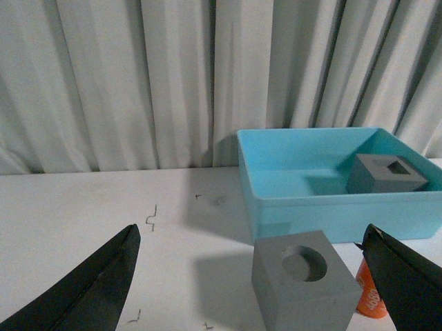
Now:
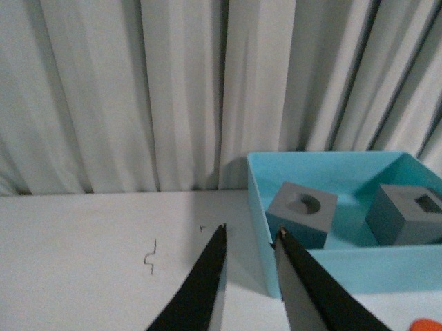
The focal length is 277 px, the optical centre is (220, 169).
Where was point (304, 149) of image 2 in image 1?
[289, 127]
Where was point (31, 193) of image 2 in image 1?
[44, 171]
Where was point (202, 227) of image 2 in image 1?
[197, 196]
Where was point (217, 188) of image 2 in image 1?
[211, 166]
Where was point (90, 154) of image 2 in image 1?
[97, 134]
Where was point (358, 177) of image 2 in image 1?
[339, 153]
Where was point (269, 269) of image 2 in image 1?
[252, 220]
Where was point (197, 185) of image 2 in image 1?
[194, 163]
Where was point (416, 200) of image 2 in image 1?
[388, 166]
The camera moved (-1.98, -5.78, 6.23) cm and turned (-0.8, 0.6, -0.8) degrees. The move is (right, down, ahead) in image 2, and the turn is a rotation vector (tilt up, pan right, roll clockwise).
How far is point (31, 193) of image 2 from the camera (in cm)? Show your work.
In image 1: (44, 171)
Lens distortion: small
Without the rotation = (44, 171) rotated by (0.8, -0.6, 0.8) degrees = (40, 165)
Shift in y = 165 - 193 = -28 px
Pixels from centre = 165 - 169 = -4 px
Depth = (focal length * move down - pixels from centre * move ahead) / shift = (277 * (-5.78) - (-4) * 6.23) / (-28) = (-1601.06 - (-24.92)) / (-28) = -1576.14 / (-28) = 56.3 cm
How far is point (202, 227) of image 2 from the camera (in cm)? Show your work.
In image 1: (197, 196)
Lens distortion: small
Without the rotation = (197, 196) rotated by (0.8, -0.6, 0.8) degrees = (194, 192)
Shift in y = 192 - 227 = -35 px
Pixels from centre = 192 - 169 = 23 px
Depth = (focal length * move down - pixels from centre * move ahead) / shift = (277 * (-5.78) - 23 * 6.23) / (-35) = (-1601.06 - 143.29) / (-35) = -1744.35 / (-35) = 49.8 cm
